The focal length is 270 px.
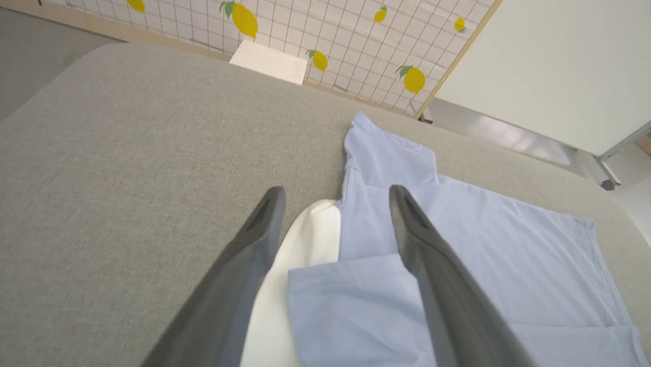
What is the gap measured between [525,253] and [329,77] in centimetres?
79.6

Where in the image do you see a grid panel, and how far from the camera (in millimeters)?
[306, 24], 793 millimeters

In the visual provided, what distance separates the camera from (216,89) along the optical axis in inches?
14.23

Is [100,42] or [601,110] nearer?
[100,42]

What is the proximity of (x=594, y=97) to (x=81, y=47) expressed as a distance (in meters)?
2.033

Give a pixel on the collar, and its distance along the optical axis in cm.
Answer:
(306, 233), 26.3 cm

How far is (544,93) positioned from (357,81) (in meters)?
0.873

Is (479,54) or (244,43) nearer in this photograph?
(244,43)

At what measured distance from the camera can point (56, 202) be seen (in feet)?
0.732

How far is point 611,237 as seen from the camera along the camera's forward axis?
45.7 centimetres

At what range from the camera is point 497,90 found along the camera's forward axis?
44.02 inches

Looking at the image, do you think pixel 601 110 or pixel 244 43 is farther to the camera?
pixel 601 110

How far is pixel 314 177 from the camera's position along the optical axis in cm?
31.3

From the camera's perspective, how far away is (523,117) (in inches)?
47.89

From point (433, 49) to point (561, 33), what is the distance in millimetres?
552

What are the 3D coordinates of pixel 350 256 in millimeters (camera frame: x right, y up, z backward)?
(24, -72, -261)

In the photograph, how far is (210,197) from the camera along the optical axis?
26.2 centimetres

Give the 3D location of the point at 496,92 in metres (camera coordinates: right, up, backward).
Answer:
(0.756, 0.404, -1.126)

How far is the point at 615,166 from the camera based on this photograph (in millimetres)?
1397
